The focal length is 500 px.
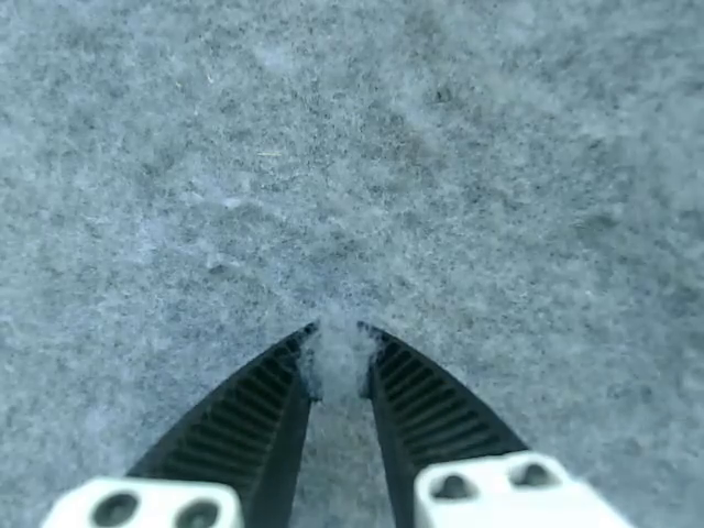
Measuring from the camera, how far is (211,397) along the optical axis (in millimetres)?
102

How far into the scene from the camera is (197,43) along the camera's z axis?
13.6 cm

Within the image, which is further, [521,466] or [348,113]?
[348,113]

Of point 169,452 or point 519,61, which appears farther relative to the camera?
point 519,61

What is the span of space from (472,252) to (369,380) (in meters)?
0.042

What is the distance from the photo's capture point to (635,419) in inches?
4.95

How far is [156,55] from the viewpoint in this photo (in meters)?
0.137

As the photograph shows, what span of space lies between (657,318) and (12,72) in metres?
0.186

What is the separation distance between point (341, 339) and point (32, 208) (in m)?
0.093

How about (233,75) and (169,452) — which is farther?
(233,75)

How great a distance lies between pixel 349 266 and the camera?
132 millimetres

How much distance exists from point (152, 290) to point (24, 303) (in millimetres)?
37

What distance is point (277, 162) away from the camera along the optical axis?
5.27 inches

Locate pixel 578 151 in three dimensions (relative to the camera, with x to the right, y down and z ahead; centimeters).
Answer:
(5.8, -2.9, 12.9)

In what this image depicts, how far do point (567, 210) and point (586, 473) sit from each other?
6.7cm

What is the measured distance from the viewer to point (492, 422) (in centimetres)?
9.0

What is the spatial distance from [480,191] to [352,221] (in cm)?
3.4

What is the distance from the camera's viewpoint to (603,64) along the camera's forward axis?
0.423ft

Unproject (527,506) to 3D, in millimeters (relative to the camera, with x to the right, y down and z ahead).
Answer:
(24, 33, 67)

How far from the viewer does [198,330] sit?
134mm

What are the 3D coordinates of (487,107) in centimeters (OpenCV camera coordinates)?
(3.6, -4.1, 13.0)
